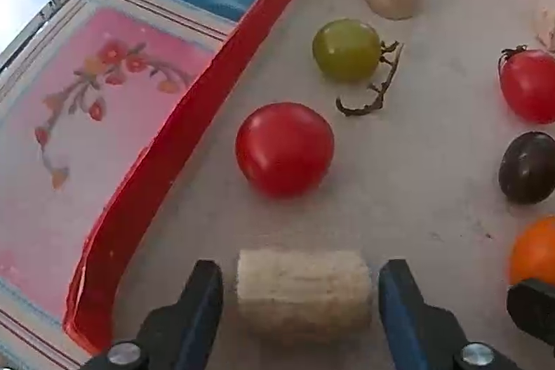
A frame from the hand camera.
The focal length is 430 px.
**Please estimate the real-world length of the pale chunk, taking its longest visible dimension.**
Looks like 3.5 centimeters.

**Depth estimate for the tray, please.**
12.7 centimeters, roughly.

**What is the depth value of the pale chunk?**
Looks like 10.5 centimeters.

